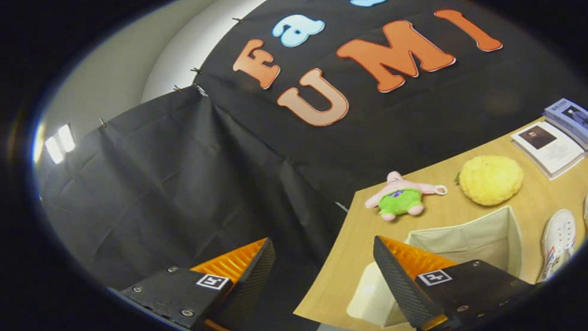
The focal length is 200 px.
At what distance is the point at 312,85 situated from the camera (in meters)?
0.807

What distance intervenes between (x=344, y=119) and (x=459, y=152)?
549mm

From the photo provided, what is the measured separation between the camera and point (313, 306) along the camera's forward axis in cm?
44.3

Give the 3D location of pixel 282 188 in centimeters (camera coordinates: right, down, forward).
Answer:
(-6.7, 14.4, 109.5)

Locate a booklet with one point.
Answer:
[548,147]

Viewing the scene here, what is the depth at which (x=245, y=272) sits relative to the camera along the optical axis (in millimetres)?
97

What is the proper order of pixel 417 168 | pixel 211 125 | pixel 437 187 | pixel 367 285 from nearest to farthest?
pixel 367 285
pixel 437 187
pixel 417 168
pixel 211 125

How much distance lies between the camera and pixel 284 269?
82.9 cm

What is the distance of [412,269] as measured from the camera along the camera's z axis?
83 mm

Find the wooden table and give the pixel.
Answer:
(353, 249)

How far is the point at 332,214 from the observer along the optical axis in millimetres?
1165

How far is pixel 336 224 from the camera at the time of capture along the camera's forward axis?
3.798 ft

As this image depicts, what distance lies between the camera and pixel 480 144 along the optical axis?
0.534m

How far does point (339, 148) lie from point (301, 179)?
32.0cm

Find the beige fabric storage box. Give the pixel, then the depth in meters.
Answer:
(473, 239), 0.207 meters

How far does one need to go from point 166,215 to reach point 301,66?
0.916 m

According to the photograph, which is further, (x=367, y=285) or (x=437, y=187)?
(x=437, y=187)

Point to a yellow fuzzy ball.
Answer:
[490,179]

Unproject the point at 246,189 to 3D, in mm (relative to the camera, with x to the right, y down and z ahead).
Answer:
(-236, 133, 938)

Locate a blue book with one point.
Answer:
[573, 120]

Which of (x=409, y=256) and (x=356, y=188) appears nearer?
(x=409, y=256)

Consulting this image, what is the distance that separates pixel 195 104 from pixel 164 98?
19.3 cm
